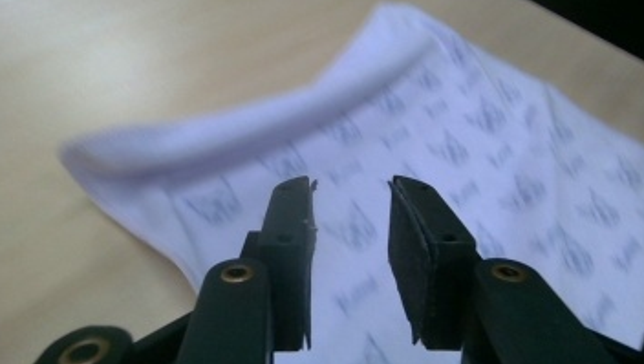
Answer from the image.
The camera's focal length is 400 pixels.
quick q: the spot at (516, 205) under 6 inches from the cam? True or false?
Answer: false
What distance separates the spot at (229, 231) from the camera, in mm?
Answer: 222 millimetres
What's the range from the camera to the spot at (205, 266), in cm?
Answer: 21 centimetres
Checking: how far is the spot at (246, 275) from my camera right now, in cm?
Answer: 7 centimetres
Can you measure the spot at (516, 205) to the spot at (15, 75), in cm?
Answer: 35 centimetres
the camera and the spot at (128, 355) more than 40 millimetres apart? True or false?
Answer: true
